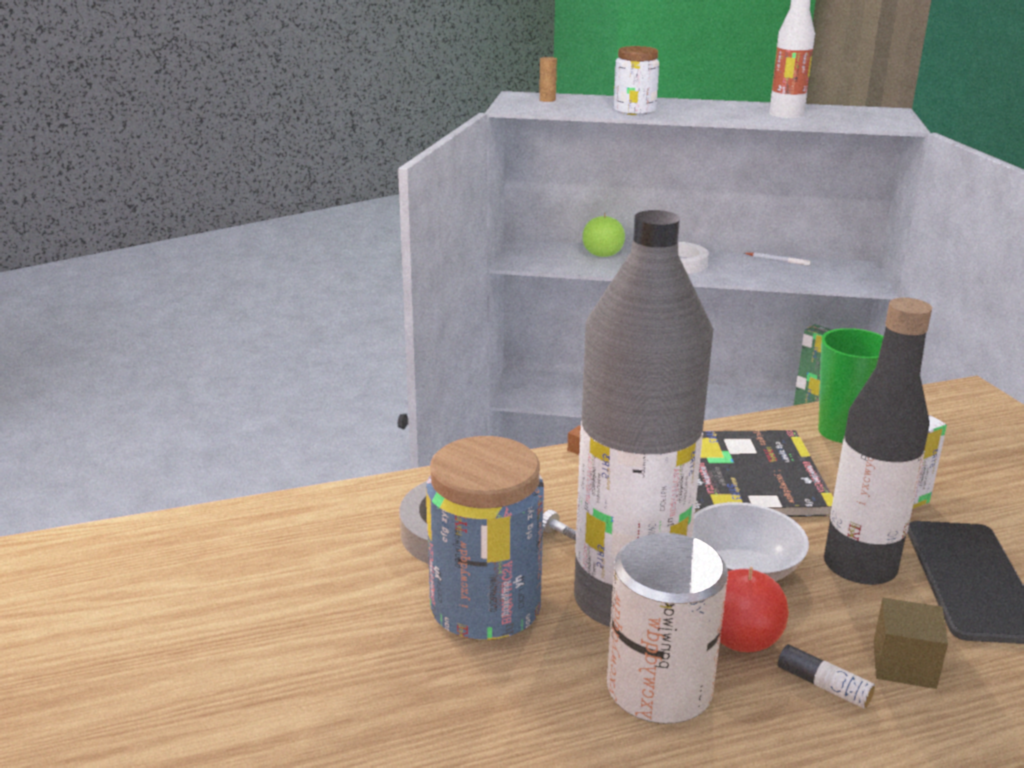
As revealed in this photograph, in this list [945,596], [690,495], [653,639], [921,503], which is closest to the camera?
[653,639]

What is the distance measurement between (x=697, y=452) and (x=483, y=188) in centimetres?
124.3

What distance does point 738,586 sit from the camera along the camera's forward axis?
76.9cm

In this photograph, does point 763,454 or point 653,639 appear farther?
point 763,454

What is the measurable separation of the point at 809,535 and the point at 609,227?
1199 mm

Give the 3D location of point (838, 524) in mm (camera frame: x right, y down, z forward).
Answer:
(262, 113, 857)

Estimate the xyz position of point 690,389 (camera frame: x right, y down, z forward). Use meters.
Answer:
(0.121, 0.004, 0.724)

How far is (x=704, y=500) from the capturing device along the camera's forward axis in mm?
948

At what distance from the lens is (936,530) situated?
0.915 meters

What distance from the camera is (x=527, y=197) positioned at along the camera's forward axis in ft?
6.981

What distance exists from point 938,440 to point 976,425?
0.634 ft

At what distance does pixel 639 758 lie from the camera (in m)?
0.696

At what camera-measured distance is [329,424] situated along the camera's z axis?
2.694 meters

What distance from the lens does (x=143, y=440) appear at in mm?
2615

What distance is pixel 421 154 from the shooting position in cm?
163.7

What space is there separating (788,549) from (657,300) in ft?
0.953

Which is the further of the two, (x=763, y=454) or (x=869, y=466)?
(x=763, y=454)
